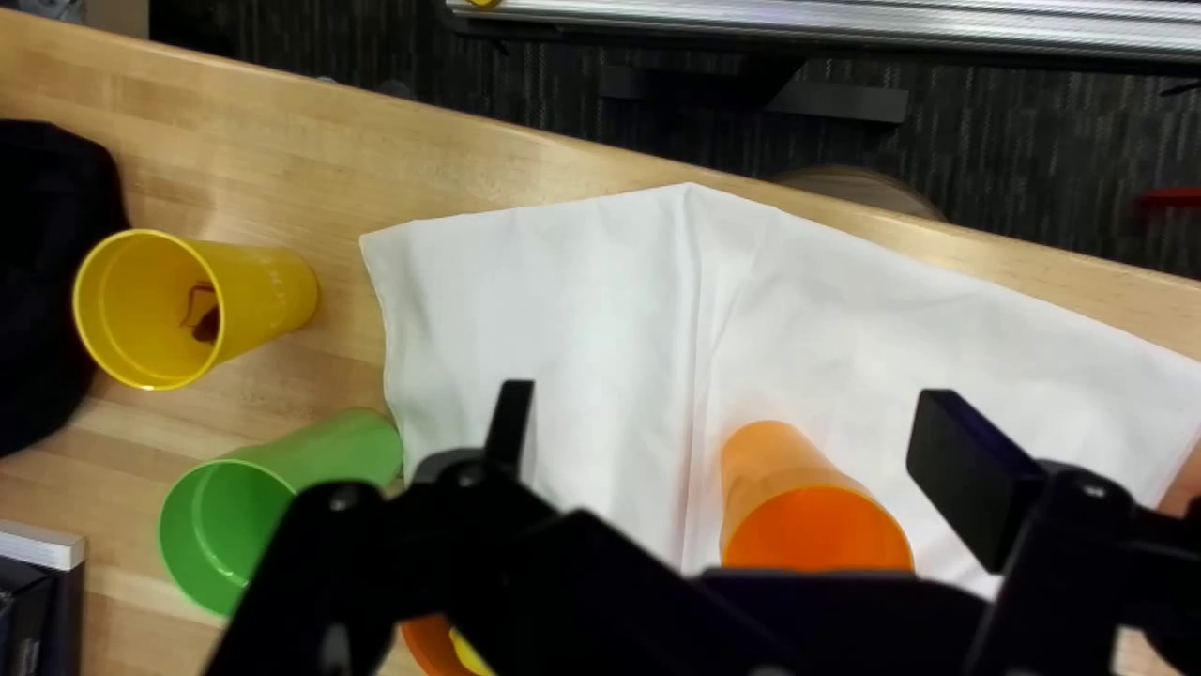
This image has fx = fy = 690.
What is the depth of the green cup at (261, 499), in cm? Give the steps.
True span ≈ 15.8 cm
Endpoints: (171, 574), (369, 410)
Span in pixels = sqrt((369 - 171)^2 + (574 - 410)^2) = 257 px
Depth = focal length * true span / span in pixels = 690 * 15.8 / 257 = 42.4 cm
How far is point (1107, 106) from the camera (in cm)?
136.6
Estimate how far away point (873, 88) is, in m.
1.392
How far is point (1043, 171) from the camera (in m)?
1.400
